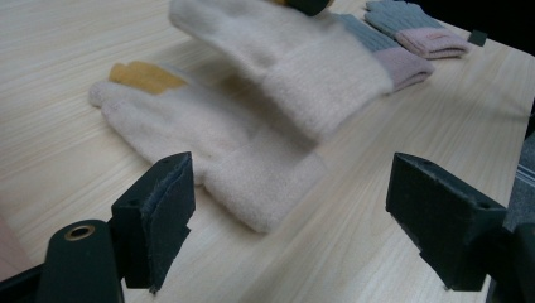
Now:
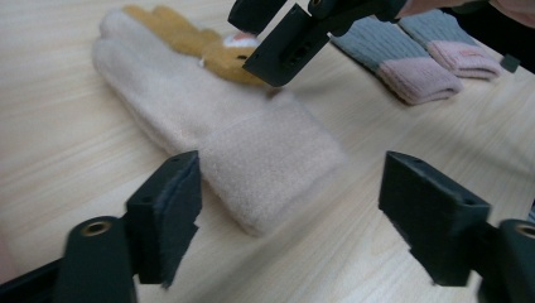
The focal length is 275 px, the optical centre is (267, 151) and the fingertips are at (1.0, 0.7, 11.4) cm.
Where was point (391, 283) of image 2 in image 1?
[394, 258]
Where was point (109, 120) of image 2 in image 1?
[114, 156]
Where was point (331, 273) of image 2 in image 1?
[337, 259]
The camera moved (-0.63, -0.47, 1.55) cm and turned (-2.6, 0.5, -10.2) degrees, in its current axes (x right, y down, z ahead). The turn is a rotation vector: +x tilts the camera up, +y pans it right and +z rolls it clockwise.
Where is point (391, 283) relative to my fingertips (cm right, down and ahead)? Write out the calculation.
Same point in image 1: (394, 258)
Lens distortion: small
Without the rotation = (394, 258) rotated by (2.6, -0.5, 10.2) degrees = (369, 264)
Parallax in x = 369 − 391 = -22 px
Pixels from centre = 369 − 267 = 102 px
Depth = (focal length × move right − pixels from centre × move ahead) ÷ parallax = (275 × (-0.63) − 102 × 1.55) ÷ (-22) = (-173.25 − 158.1) ÷ (-22) = -331.35 ÷ (-22) = 15.1 cm
Right of the camera = (x − centre x) × depth ÷ focal length = (391 − 267) × 15.1 ÷ 275 = 6.8 cm
Down from the camera = (y − centre y) × depth ÷ focal length = (283 − 151) × 15.1 ÷ 275 = 7.2 cm
Offset = (right, down, depth) − fingertips = (6.8, 7.2, 15.1) − (1.0, 0.7, 11.4) = (5.8, 6.5, 3.7) cm
Between the fingers? no
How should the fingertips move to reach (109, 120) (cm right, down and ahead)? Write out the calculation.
Same point in image 1: (114, 156)
Lens distortion: small
Without the rotation = (114, 156) rotated by (2.6, -0.5, 10.2) degrees = (113, 116)
Parallax in x = 113 − 109 = 4 px, too small to triangulate
Depth by eye ≈ 17.5 cm
Right of the camera = (x − centre x) × depth ÷ focal length = (109 − 267) × 17.5 ÷ 275 = -10.1 cm
Down from the camera = (y − centre y) × depth ÷ focal length = (120 − 151) × 17.5 ÷ 275 = -2.0 cm
Offset = (right, down, depth) − fingertips = (-10.1, -2.0, 17.5) − (1.0, 0.7, 11.4) = (-11.1, -2.7, 6.1) cm
Between the fingers? no
